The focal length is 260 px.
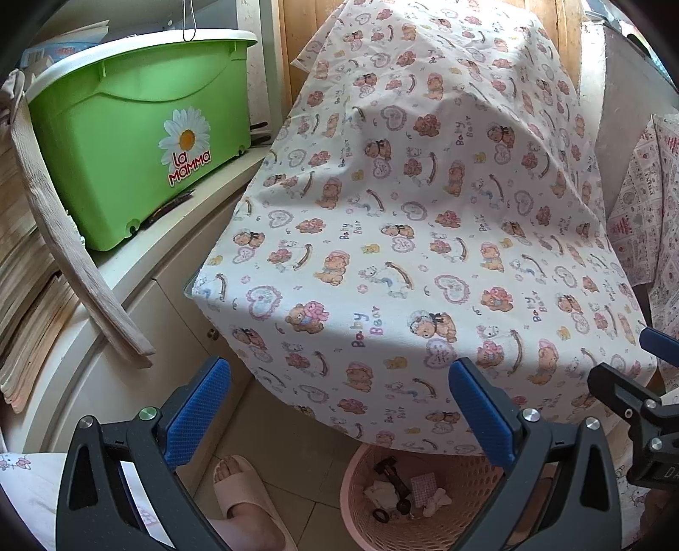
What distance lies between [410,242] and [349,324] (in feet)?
0.40

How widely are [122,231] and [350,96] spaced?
36.6 cm

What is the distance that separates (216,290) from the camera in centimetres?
22.6

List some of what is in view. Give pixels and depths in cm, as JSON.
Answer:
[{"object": "tiled floor", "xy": [293, 428], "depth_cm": 50.5}, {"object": "beige slipper", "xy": [244, 492], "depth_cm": 34.9}]

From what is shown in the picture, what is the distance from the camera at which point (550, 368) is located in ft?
0.50

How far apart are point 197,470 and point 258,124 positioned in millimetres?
768

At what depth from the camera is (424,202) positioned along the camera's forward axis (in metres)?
0.31

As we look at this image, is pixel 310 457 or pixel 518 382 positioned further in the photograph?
pixel 310 457

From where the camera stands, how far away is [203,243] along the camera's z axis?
35.9 cm

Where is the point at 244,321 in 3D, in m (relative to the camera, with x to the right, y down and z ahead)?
(-0.082, 0.033, 0.217)

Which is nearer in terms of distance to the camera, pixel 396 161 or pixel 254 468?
pixel 396 161

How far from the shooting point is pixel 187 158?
326 millimetres

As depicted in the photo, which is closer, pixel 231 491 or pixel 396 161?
pixel 396 161

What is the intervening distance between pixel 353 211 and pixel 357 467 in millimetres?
338

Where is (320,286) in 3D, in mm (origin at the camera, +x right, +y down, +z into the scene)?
(-15, 3, 225)

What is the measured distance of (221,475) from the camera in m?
0.38

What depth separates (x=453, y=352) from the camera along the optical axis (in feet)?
0.57

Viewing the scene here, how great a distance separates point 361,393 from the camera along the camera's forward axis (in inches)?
9.15
